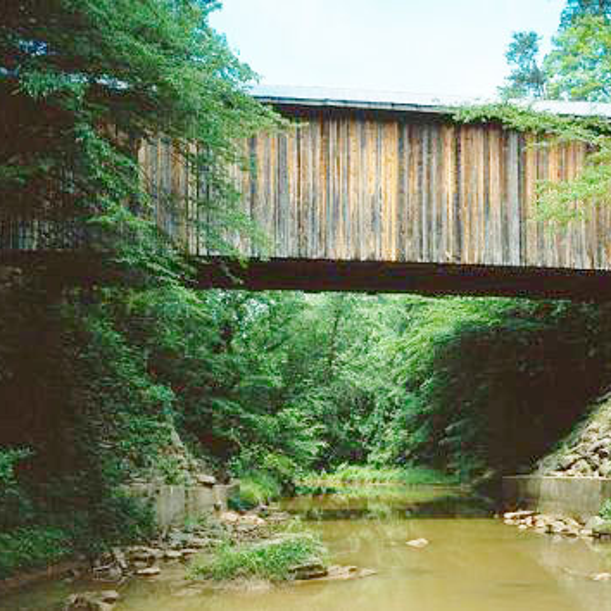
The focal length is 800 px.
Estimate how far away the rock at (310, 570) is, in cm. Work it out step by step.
Edges: (289, 574), (328, 568)
True size ≈ 40.0 cm
Apparent size = √((328 - 289)² + (574 - 568)²) = 39 px
Distance = focal length × true size / apparent size = 800 × 40.0 / 39 = 820.5 cm
